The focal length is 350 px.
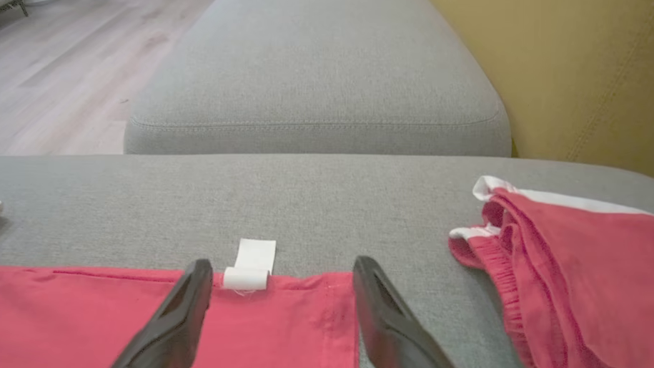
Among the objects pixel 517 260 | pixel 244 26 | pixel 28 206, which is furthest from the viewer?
pixel 244 26

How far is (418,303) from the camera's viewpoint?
8.35 inches

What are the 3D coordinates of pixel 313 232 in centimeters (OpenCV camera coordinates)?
(-1.0, 3.5, 25.6)

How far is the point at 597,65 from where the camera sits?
443mm

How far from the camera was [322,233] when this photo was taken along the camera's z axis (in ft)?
0.837

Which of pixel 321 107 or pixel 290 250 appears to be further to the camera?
pixel 321 107

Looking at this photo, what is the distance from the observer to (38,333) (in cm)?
17.3

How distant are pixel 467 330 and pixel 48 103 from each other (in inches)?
64.31

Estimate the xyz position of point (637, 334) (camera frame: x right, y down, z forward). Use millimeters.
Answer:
(127, 61, 149)

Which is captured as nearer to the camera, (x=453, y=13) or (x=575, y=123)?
(x=575, y=123)

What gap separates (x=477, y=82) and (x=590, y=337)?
1.546ft

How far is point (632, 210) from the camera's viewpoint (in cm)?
24.7

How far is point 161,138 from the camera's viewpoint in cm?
47.8

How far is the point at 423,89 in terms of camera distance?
52.0 cm

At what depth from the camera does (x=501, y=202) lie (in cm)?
21.7

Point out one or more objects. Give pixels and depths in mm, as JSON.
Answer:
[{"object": "yellow backrest", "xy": [605, 61], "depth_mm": 435}, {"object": "white tag", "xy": [247, 266], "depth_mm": 222}]

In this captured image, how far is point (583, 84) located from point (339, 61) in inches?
11.80
